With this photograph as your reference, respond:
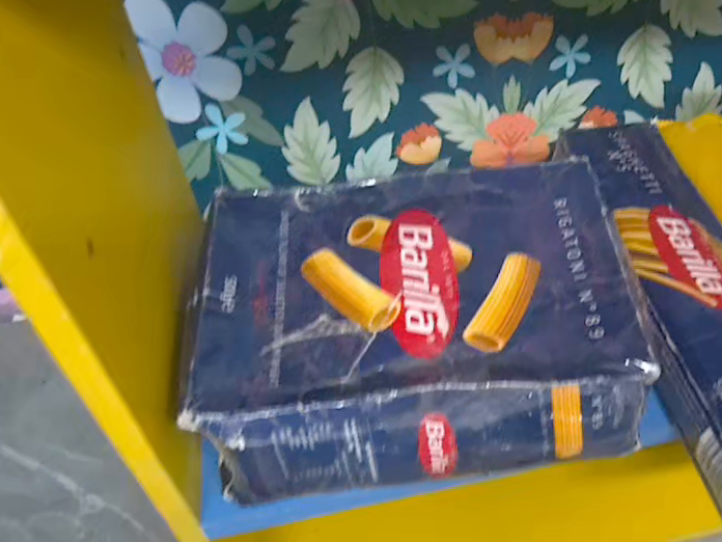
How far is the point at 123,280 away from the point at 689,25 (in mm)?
477

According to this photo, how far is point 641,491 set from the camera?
0.442 meters

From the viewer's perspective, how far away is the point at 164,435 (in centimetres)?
30.5

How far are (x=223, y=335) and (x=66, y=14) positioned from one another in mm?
125

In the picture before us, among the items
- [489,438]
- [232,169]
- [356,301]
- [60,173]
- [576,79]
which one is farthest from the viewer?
[232,169]

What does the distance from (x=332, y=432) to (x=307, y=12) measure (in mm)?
352

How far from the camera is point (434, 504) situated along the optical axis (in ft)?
1.512

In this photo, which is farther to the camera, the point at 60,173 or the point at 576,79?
the point at 576,79

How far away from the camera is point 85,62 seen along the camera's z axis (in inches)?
12.15

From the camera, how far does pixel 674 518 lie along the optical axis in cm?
42.4

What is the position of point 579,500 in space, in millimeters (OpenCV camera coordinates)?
(149, 148, 445)

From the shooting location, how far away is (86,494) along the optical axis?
0.525 meters

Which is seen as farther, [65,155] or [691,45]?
[691,45]

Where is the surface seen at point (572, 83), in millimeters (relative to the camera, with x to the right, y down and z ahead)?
(178, -144, 581)

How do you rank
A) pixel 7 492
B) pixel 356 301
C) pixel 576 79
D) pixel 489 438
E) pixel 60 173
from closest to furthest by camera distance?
pixel 60 173
pixel 489 438
pixel 356 301
pixel 7 492
pixel 576 79

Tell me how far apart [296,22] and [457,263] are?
11.28 inches

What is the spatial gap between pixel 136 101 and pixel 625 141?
0.278m

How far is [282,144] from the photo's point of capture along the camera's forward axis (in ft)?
2.013

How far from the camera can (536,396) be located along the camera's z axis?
0.288 metres

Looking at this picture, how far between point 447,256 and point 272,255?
0.084 metres

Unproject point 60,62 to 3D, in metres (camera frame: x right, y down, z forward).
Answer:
(-0.100, -0.065, 0.279)

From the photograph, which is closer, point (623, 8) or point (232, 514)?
point (232, 514)

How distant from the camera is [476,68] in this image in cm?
57.3
